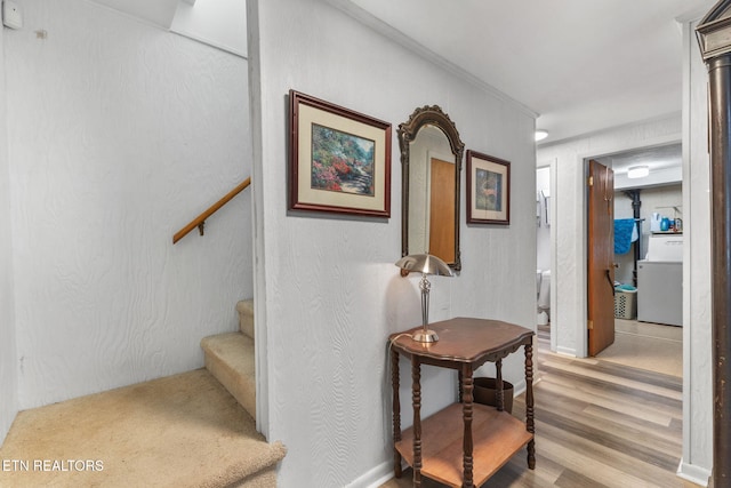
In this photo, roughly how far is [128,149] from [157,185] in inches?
9.2

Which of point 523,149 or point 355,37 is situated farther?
point 523,149

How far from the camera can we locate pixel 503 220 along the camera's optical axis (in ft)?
8.36

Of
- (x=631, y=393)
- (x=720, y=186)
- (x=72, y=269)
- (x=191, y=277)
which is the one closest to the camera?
(x=720, y=186)

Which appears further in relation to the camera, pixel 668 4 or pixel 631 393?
pixel 631 393

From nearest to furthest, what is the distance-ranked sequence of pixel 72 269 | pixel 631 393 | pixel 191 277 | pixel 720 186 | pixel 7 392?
pixel 720 186
pixel 7 392
pixel 72 269
pixel 191 277
pixel 631 393

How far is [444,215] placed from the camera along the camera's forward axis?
6.87 ft

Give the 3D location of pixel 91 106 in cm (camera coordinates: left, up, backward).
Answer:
(144, 72, -172)

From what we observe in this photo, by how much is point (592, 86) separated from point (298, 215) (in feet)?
7.92

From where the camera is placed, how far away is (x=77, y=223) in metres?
1.69

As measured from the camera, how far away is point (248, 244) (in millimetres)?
2293

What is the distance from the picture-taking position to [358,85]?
1626 mm

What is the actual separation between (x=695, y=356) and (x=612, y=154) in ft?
7.80

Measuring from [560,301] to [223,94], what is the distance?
3.83 m

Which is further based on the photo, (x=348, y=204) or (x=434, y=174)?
(x=434, y=174)

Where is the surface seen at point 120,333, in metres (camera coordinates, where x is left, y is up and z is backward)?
(1.35, -0.49, -1.80)

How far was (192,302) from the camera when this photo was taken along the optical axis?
206 cm

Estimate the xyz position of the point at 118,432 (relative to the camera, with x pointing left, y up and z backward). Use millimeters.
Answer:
(1052, -802, -1391)

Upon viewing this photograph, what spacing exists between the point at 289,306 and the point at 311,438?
0.59 metres

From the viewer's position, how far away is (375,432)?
1677mm

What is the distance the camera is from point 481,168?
93.0 inches

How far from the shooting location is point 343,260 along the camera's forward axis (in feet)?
5.17

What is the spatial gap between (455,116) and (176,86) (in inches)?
69.5
